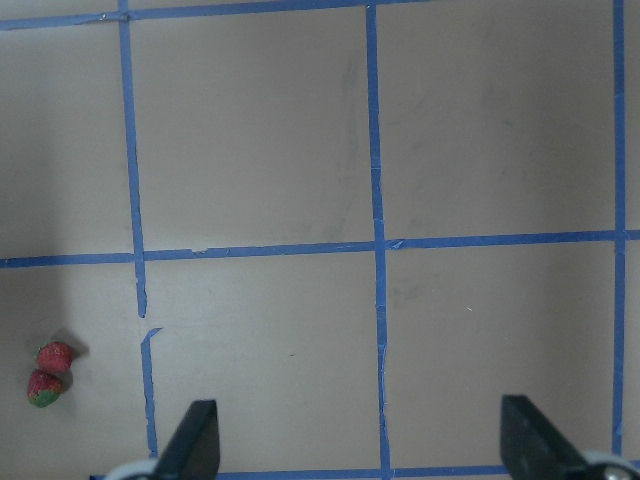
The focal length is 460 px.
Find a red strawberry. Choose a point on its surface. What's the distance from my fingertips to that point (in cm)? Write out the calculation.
Where the fingertips would meet: at (356, 408), depth: about 16.0 cm
Red strawberry: at (45, 389), depth: about 46.0 cm
Ahead = object depth - fingertip depth = 46.0 - 16.0 = 30.0 cm
Right of the fingertips: about -28.7 cm
Down from the fingertips: about 8.9 cm
Straight-line distance = sqrt(ahead^2 + right^2 + down^2) = sqrt(30.0^2 + (-28.7)^2 + 8.9^2) = 42.5 cm
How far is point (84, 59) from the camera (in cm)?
46.0
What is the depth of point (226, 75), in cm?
45.7
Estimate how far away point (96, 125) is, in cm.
46.4
